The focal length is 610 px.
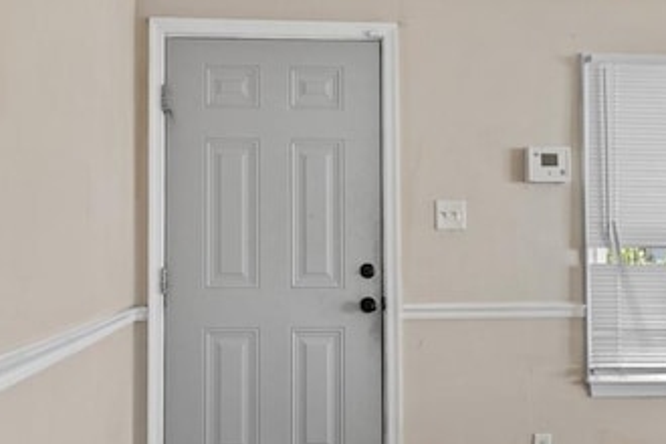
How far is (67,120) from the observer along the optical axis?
1481 mm

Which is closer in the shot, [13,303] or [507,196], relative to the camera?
[13,303]

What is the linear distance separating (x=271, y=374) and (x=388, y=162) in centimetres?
100

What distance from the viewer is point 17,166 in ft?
3.69

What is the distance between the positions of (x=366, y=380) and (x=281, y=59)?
1.38m

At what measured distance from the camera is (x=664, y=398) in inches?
107

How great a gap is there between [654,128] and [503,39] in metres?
0.75

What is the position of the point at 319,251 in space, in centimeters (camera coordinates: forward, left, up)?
(252, 6, -13)

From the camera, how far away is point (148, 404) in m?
2.34

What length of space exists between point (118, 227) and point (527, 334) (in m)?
1.75

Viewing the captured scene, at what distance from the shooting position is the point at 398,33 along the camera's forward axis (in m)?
2.65

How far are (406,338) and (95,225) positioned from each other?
138 centimetres

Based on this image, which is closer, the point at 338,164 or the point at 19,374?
the point at 19,374

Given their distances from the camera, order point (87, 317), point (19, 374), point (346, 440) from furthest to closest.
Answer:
point (346, 440) → point (87, 317) → point (19, 374)

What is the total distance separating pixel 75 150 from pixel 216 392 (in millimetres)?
1259

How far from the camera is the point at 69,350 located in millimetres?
1371

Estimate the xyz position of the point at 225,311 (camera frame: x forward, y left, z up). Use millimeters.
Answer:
(2448, 452, -375)

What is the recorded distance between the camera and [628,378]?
267cm

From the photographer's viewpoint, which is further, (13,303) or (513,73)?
(513,73)

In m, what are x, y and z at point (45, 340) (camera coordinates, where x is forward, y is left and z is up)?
(1.25, 0.63, -0.26)

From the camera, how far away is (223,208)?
97.4 inches

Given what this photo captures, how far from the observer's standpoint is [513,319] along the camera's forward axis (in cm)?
264

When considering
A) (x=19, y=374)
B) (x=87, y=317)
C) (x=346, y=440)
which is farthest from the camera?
(x=346, y=440)
